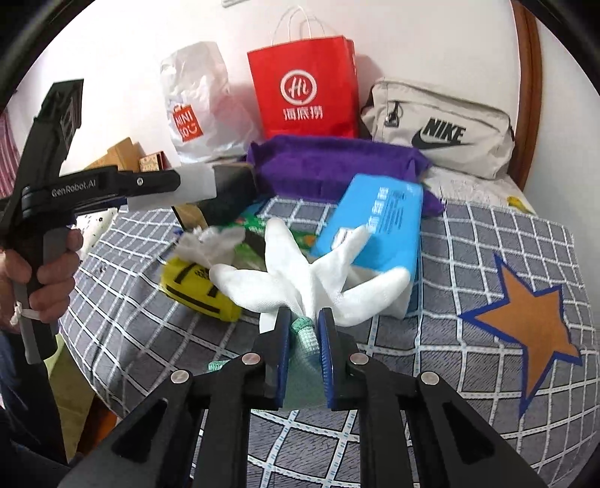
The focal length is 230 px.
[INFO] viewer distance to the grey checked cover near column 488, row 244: 23.3 centimetres
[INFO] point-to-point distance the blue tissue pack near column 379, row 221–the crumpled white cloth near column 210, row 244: 16.8 centimetres
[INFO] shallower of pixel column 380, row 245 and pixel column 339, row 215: pixel column 380, row 245
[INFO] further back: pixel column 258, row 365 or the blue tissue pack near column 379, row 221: the blue tissue pack near column 379, row 221
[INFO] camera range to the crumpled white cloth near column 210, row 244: 22.6 centimetres
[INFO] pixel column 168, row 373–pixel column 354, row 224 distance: 22.6 centimetres
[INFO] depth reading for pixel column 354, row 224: 20.2 centimetres
